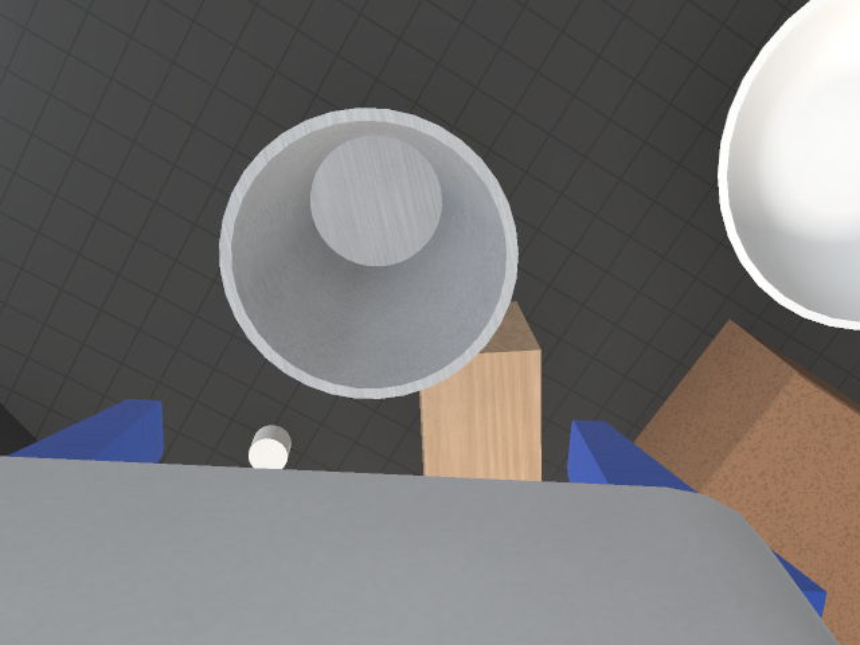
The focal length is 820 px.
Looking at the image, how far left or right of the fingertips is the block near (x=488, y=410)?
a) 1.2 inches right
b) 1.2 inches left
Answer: a) 1.2 inches right
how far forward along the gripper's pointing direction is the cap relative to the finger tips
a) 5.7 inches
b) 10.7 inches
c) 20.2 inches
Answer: a) 5.7 inches
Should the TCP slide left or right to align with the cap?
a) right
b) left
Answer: b) left
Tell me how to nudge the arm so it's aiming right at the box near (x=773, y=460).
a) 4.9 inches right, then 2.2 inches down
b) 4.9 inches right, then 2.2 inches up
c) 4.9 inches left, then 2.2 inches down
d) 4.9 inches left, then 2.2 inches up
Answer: a) 4.9 inches right, then 2.2 inches down
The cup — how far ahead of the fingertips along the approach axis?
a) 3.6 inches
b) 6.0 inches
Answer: b) 6.0 inches
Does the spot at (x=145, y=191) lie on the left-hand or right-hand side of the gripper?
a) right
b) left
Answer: b) left
